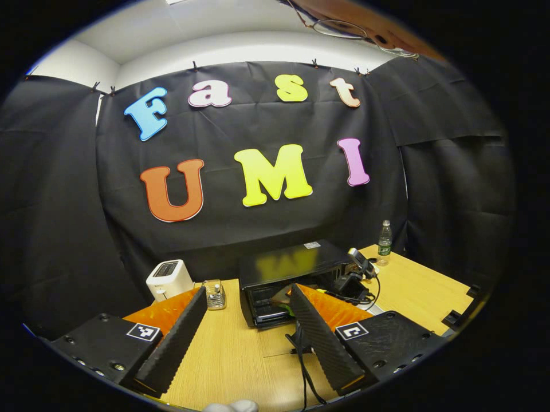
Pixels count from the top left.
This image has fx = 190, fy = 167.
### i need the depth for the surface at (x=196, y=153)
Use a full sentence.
In this image, the depth of the surface at (x=196, y=153) is roughly 755 millimeters.

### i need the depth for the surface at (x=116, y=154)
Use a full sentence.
In this image, the depth of the surface at (x=116, y=154) is roughly 632 millimeters.

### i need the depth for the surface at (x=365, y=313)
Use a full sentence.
In this image, the depth of the surface at (x=365, y=313) is roughly 87 millimeters.

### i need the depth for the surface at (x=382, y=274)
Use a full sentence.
In this image, the depth of the surface at (x=382, y=274) is roughly 616 millimeters.

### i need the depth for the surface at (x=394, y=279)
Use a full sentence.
In this image, the depth of the surface at (x=394, y=279) is roughly 558 millimeters.

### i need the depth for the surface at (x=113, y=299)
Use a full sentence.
In this image, the depth of the surface at (x=113, y=299) is roughly 497 millimeters.

